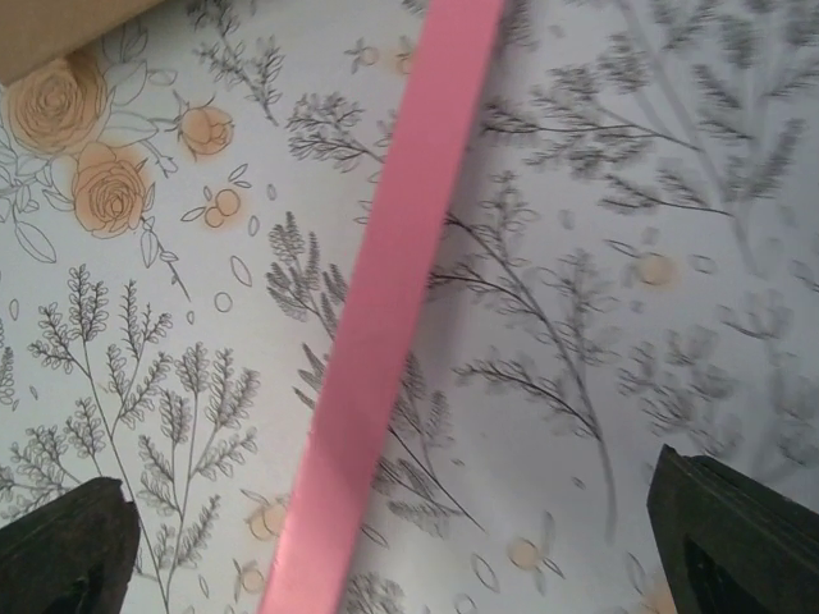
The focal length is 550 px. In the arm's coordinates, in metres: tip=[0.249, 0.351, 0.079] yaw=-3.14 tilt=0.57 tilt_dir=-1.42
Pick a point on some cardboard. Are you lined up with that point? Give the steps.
Cardboard: pixel (36, 31)
Where the gripper would land: (417, 454)
Offset right in the picture ~ -0.111 m
Offset up in the picture ~ 0.127 m
Picture right, in the arm's axes = (cos(yaw), sin(yaw)) = (cos(-3.14), sin(-3.14)) = (-1.000, -0.002)
Picture up, in the arm's axes = (-sin(yaw), cos(yaw)) = (0.002, -1.000)
Move = offset right * picture right + offset up * picture up = -0.111 * (-1.000, -0.002) + 0.127 * (0.002, -1.000) = (0.111, -0.127) m
New position = tip + move = (0.249, 0.351) + (0.111, -0.127) = (0.360, 0.224) m
Length of the move = sqrt(0.111**2 + (-0.127)**2) = 0.169 m
Lined up (within 0.02 m)? 0.169 >= 0.02, so no
